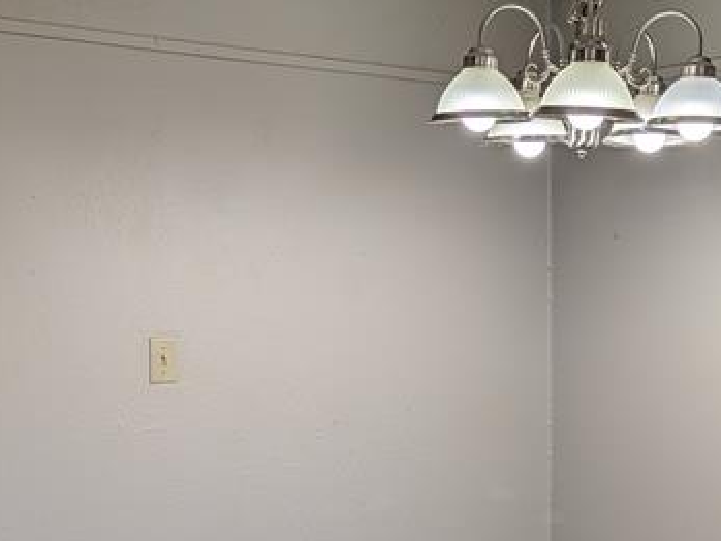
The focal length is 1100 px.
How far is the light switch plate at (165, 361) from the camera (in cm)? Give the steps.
Edge pixels: (163, 336), (163, 385)
Physical size ~ 12.2 cm
Size in the image = 385 - 336 = 49 px
Depth = focal length * physical size / size in the image = 1100 * 12.2 / 49 = 273.9 cm
